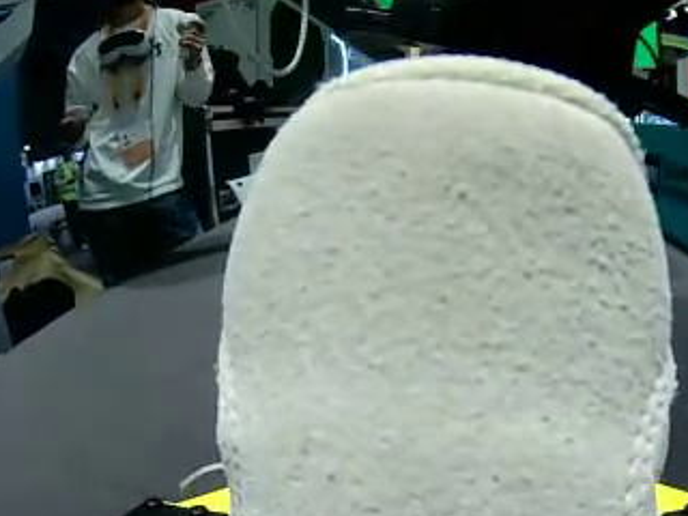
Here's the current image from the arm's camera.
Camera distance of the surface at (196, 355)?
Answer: 27 centimetres
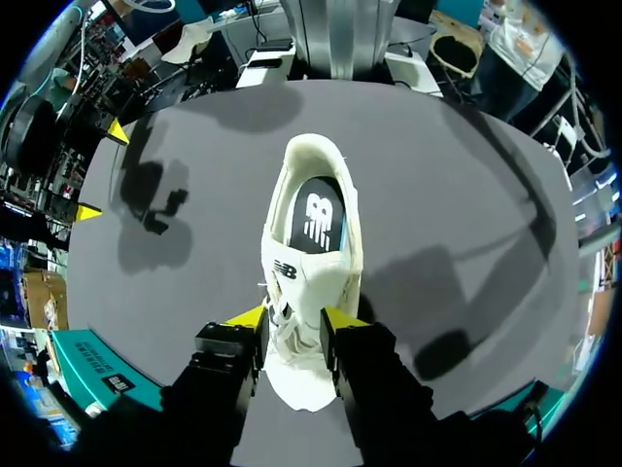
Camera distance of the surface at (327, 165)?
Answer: 18 centimetres
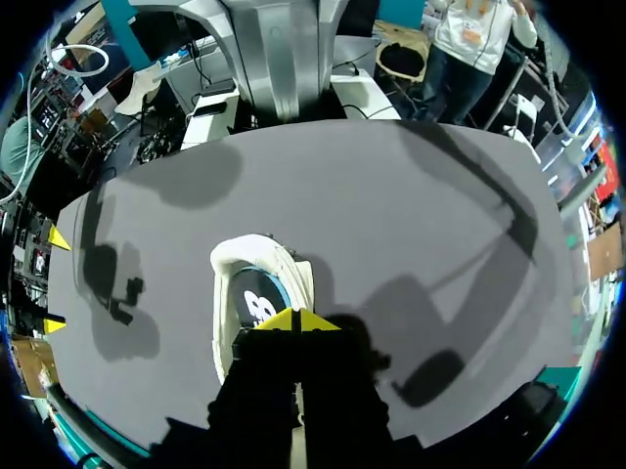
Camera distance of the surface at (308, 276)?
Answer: 23 centimetres
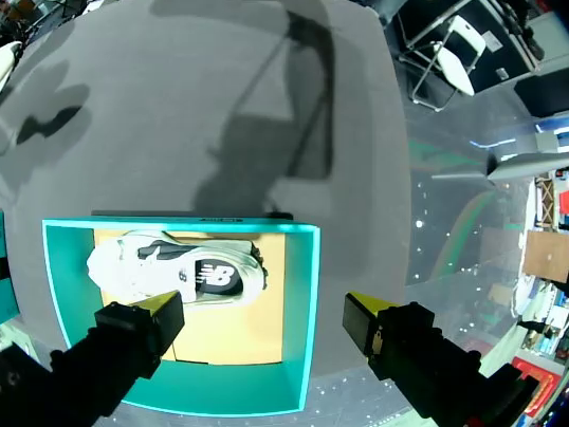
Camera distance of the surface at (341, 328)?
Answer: 41 centimetres
